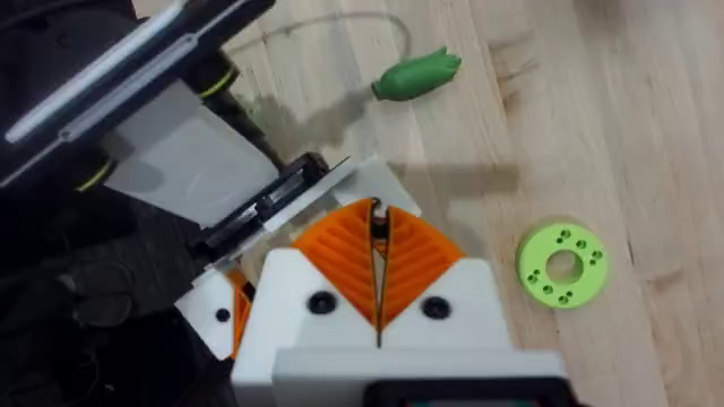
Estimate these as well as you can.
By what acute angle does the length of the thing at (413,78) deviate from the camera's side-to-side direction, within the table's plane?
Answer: 25 deg
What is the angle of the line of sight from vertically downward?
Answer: 8 deg
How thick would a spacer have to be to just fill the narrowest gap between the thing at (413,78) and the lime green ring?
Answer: 17 cm
